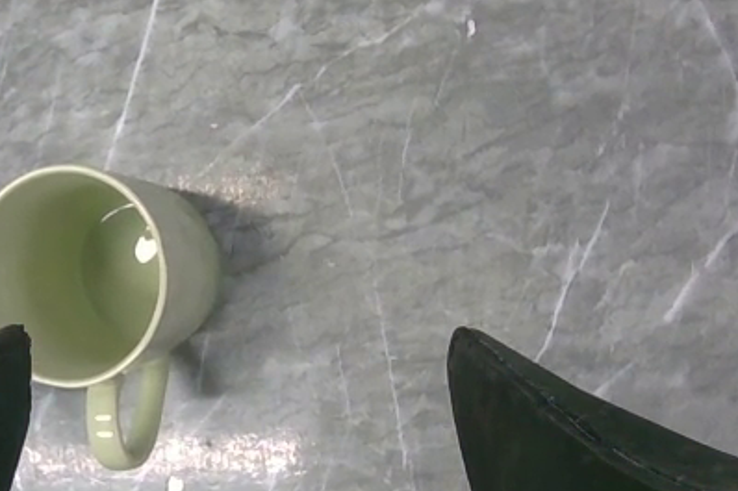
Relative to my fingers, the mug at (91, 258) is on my left.
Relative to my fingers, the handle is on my left.
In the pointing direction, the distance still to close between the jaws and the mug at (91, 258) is 6.1 in.
